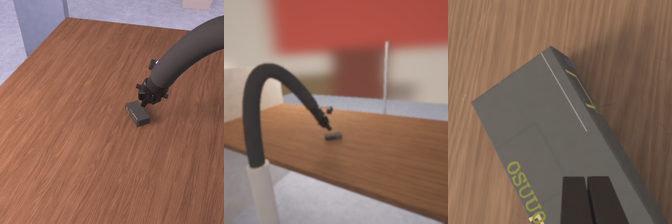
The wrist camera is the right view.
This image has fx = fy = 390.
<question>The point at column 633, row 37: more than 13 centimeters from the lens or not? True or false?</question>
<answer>true</answer>
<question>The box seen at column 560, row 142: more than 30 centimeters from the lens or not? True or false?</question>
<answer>false</answer>
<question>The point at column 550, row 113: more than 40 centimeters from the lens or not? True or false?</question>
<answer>false</answer>
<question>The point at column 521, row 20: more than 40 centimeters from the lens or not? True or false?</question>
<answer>false</answer>
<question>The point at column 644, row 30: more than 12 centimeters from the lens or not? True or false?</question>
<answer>true</answer>
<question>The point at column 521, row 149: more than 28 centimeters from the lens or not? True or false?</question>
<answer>false</answer>
